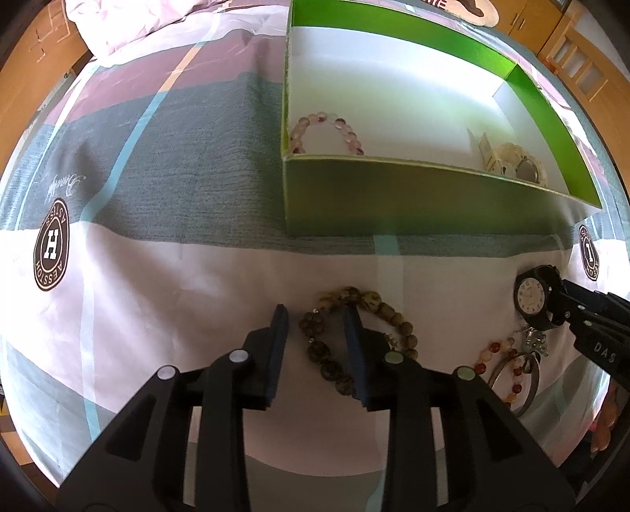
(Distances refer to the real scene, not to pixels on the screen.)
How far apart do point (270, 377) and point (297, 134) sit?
0.148m

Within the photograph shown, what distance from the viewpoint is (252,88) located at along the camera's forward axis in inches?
6.73

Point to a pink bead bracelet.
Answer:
(327, 130)

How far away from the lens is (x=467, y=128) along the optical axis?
183 millimetres

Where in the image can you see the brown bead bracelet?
[371, 301]

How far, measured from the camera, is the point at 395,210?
0.352 feet

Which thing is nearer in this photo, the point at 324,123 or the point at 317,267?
the point at 317,267

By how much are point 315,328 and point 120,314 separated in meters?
0.116

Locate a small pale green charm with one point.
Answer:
[534, 342]

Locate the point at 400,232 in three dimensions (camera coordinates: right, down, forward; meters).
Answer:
(0.051, -0.011, 0.138)

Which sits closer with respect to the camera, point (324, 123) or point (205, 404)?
point (205, 404)

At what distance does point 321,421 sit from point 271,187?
0.140 meters

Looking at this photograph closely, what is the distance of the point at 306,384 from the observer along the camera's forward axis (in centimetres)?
11.4

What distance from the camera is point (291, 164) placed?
2.79 inches

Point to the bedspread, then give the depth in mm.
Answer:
[158,298], 117 mm

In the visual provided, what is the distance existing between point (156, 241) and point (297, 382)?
0.389 ft

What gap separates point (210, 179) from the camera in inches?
5.66

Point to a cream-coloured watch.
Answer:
(515, 160)

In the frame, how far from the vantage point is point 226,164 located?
147mm

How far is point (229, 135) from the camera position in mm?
155

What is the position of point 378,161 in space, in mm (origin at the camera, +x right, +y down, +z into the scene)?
(20, -28, 70)

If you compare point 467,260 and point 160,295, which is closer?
point 160,295
